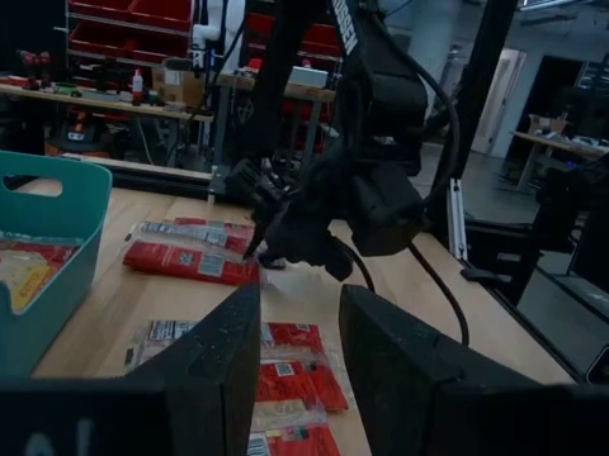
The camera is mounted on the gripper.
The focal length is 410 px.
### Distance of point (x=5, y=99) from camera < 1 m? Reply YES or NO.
NO

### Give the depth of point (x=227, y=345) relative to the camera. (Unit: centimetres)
about 7.0 cm

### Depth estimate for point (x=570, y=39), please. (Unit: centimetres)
about 494.7 cm

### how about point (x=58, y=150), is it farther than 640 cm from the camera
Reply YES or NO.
NO

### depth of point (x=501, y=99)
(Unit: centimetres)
about 520.9 cm

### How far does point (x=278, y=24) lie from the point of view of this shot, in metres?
about 0.553 m

